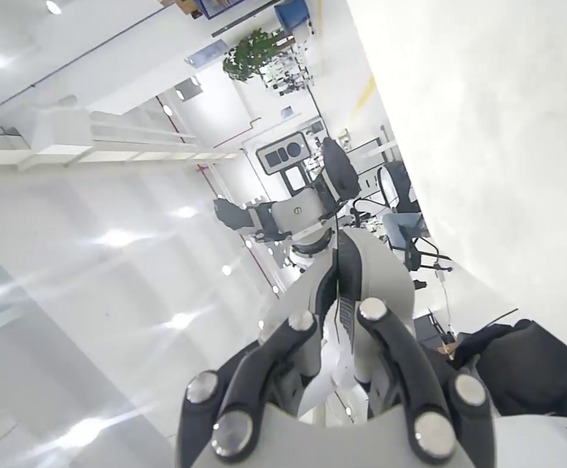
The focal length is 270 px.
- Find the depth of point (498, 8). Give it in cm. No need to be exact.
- 17 cm, roughly.
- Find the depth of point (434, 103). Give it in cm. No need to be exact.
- 31 cm, roughly.
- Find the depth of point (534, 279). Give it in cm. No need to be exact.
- 23 cm, roughly.
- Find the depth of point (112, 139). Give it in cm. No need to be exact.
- 521 cm, roughly.
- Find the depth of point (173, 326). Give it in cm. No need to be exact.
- 487 cm, roughly.
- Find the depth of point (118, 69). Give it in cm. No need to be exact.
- 454 cm, roughly.
